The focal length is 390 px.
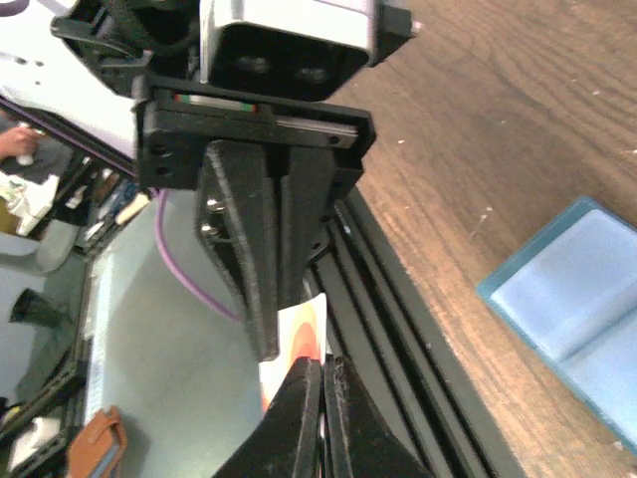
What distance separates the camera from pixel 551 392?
0.259m

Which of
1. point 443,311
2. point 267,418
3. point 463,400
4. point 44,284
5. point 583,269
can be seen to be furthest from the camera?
point 44,284

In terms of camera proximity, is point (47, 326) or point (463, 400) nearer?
point (463, 400)

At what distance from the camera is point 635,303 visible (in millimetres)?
241

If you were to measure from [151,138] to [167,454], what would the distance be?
44.4 centimetres

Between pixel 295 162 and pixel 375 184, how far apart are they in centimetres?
29.5

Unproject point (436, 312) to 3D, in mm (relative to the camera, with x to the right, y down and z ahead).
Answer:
(102, 63, 331)

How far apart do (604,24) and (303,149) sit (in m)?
0.363

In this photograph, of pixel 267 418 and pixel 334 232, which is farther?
pixel 334 232

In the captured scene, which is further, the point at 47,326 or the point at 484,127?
the point at 47,326

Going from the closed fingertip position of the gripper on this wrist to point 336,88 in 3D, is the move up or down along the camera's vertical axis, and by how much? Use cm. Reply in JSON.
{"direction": "up", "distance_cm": 8.5}

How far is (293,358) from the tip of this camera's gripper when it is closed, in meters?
0.029

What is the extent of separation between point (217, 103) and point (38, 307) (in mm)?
3280

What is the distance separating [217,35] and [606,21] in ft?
1.319

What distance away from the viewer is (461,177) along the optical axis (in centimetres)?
37.0

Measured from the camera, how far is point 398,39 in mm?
111

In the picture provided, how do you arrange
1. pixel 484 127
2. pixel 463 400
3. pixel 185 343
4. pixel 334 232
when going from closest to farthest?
1. pixel 463 400
2. pixel 484 127
3. pixel 334 232
4. pixel 185 343

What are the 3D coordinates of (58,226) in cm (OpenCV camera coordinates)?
(-109.1, -5.2, 162.5)

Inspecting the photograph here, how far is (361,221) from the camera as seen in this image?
42.3 cm

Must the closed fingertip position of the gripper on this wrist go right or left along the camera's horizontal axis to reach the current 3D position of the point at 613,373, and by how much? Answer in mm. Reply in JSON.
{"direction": "right", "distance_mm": 175}

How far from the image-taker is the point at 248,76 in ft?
0.397

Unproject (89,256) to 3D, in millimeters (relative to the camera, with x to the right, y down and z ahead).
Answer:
(-508, 39, 861)

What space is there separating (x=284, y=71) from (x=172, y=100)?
4.8 cm

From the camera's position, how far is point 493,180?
34.8cm

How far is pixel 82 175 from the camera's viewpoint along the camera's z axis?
1.127 meters

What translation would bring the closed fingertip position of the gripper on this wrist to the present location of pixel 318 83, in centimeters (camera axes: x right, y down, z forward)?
(-0.1, -8.5, 3.1)

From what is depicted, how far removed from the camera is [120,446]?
49.6 centimetres
